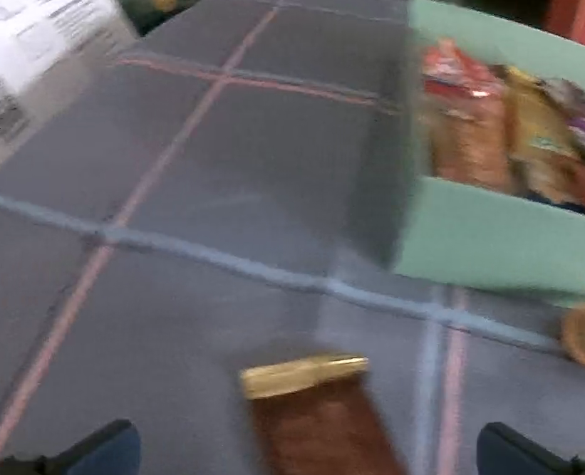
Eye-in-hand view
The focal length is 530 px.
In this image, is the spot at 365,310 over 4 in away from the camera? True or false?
true
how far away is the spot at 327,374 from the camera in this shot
19.8 cm
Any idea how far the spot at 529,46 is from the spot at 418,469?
34.5 cm
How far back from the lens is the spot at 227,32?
42.4 cm
